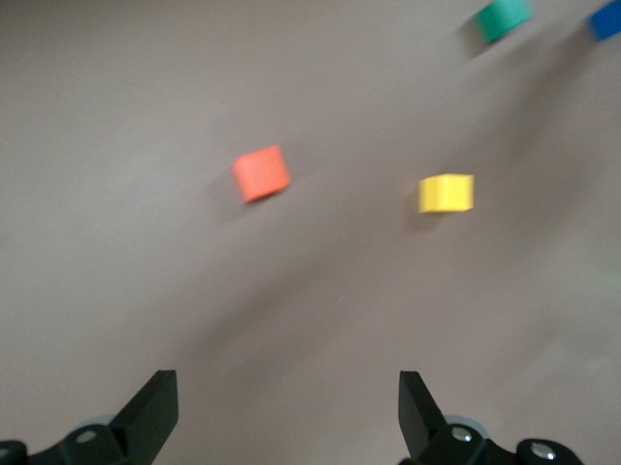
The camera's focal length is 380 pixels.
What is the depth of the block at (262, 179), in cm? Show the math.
Real size ≈ 5.4 cm
Edge pixels: (253, 152), (268, 195)
Size in the image = √((268 − 253)² + (195 − 152)²) = 46 px
Depth = focal length × real size ÷ size in the image = 380 × 5.4 ÷ 46 = 44.6 cm
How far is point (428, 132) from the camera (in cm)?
56.6
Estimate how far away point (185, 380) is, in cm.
47.0
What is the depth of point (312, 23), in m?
0.503
